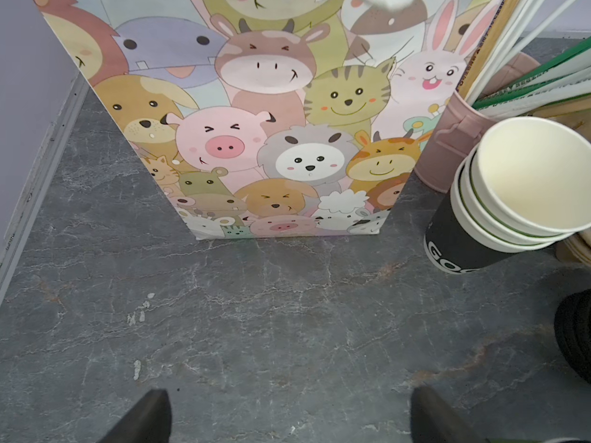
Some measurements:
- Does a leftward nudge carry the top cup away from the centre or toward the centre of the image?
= toward the centre
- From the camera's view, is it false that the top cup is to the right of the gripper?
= no
